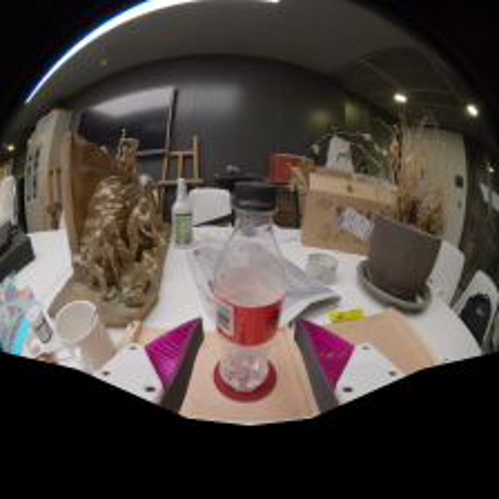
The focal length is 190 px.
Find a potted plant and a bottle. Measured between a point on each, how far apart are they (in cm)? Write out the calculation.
Potted plant: pixel (406, 241), depth ~ 32.1 cm
Bottle: pixel (250, 270), depth ~ 13.7 cm
Difference in the image plane ~ 34.2 cm
Depth difference = 32.1 - 13.7 = 18.4 cm
Total distance = sqrt(difference in the image plane**2 + depth difference**2) = sqrt(34.2**2 + 18.4**2) = 38.8 cm
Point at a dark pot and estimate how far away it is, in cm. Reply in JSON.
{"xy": [402, 259], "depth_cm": 33.8}
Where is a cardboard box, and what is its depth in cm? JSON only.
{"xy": [328, 199], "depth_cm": 62.7}
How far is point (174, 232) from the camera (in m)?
0.59
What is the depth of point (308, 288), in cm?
41.6
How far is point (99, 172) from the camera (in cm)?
39.5
